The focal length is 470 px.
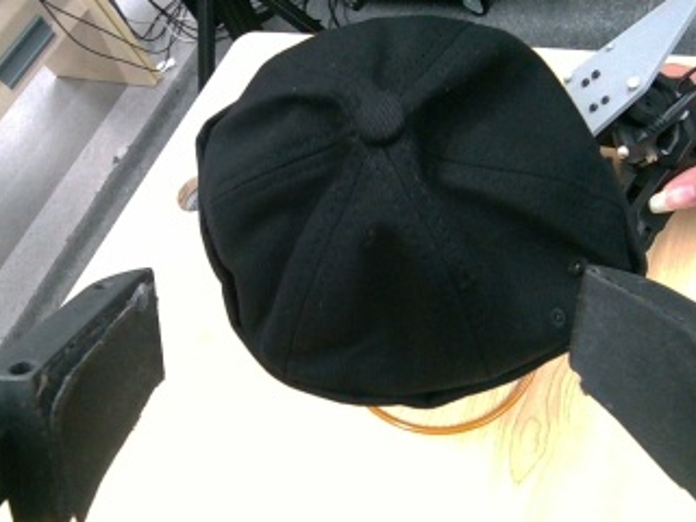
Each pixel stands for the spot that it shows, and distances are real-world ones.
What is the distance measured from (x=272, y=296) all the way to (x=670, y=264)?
315mm

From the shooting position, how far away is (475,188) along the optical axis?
16.9 cm

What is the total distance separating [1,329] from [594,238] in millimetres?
1594

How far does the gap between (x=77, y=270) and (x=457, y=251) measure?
60.07 inches

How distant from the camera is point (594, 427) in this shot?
32.3 cm

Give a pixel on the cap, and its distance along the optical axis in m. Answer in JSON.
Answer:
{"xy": [399, 205], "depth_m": 0.158}

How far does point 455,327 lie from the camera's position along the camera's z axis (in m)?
0.17

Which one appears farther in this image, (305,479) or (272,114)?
(305,479)

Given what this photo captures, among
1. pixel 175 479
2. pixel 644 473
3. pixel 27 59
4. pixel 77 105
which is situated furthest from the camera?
pixel 77 105

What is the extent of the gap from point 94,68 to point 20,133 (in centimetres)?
39.5

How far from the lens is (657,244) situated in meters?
0.37

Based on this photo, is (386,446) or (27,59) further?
(27,59)

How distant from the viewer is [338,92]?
0.539ft

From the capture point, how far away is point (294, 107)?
173 millimetres

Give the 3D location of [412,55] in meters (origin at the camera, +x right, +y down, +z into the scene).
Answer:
(0.023, -0.075, 0.173)

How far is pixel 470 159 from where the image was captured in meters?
0.17

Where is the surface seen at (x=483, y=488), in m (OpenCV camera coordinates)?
(0.091, 0.153, 0.323)

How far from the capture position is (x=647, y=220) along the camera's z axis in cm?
31.4
